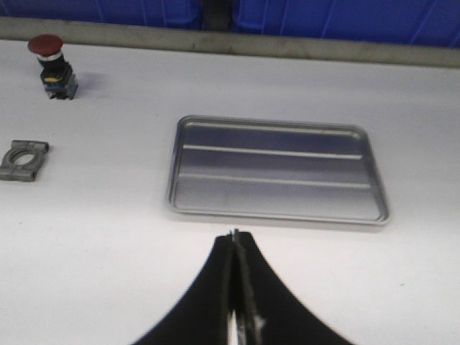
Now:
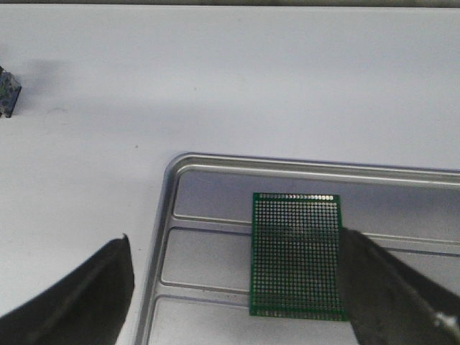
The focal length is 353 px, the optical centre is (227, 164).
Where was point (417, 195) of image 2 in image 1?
[316, 134]
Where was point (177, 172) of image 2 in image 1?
[184, 126]
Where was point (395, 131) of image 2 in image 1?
[304, 109]
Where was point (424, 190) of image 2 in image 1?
[319, 132]
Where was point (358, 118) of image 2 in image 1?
[284, 104]
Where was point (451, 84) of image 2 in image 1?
[332, 90]
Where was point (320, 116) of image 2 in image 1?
[263, 102]
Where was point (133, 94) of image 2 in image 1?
[152, 90]
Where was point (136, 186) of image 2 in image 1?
[158, 133]
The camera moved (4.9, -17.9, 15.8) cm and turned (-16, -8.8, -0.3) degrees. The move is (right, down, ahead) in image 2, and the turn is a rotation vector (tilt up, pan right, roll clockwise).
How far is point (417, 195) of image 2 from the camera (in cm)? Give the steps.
In image 1: (316, 134)
Lens distortion: small
With the camera's turn undone = (316, 134) rotated by (16, 8.8, 0.3) degrees = (386, 25)
Shift in y = 25 - 195 = -170 px
Pixels from centre = 25 - 164 = -139 px
Depth = (focal length * move down - pixels from centre * move ahead) / shift = (353 * (-17.9) - (-139) * 15.8) / (-170) = (-6318.7 - (-2196.2)) / (-170) = -4122.5 / (-170) = 24.2 cm
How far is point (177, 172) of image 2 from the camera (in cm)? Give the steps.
In image 1: (184, 126)
Lens distortion: small
With the camera's turn undone = (184, 126) rotated by (16, 8.8, 0.3) degrees = (238, 21)
Shift in y = 21 - 172 = -151 px
Pixels from centre = 21 - 164 = -143 px
Depth = (focal length * move down - pixels from centre * move ahead) / shift = (353 * (-17.9) - (-143) * 15.8) / (-151) = (-6318.7 - (-2259.4)) / (-151) = -4059.3 / (-151) = 26.9 cm
